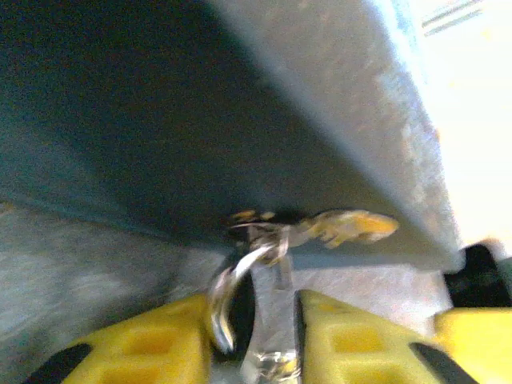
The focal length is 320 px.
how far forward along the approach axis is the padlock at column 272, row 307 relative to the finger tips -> 3.7 cm
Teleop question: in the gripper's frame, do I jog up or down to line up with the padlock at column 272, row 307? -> down
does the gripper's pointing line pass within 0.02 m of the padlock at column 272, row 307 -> no
